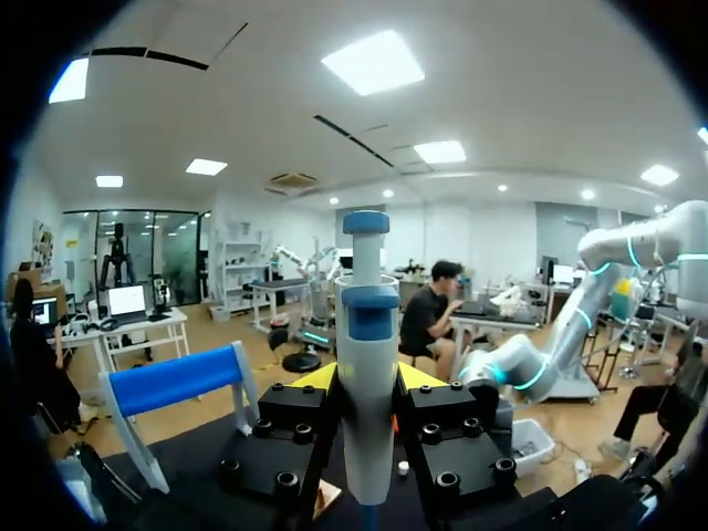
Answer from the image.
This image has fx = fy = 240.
* **the surface at <232, 194> depth from viewpoint:** 4.19 meters
* **the surface at <297, 164> depth estimate:** 3.26 meters
* **depth at the surface at <416, 228>:** 5.43 meters
* **the surface at <368, 141> vs the surface at <436, 256> nearer:** the surface at <368, 141>
* **distance from camera to the surface at <333, 454>:** 0.41 meters
* **the surface at <196, 212> depth from viewpoint:** 4.63 meters
